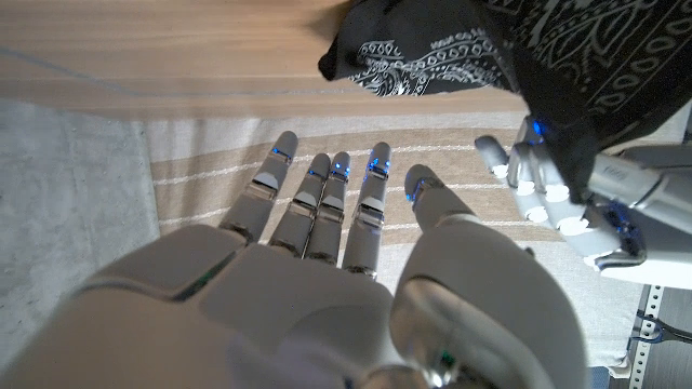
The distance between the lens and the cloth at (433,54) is 23.4 centimetres.
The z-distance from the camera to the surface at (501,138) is 74.2 centimetres.
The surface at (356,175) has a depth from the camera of 73.4 centimetres.
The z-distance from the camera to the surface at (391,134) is 72.1 centimetres.
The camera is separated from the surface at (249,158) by 71.5 centimetres.
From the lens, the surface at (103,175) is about 59.1 centimetres away.
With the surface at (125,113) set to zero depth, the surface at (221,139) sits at 13.5 centimetres.
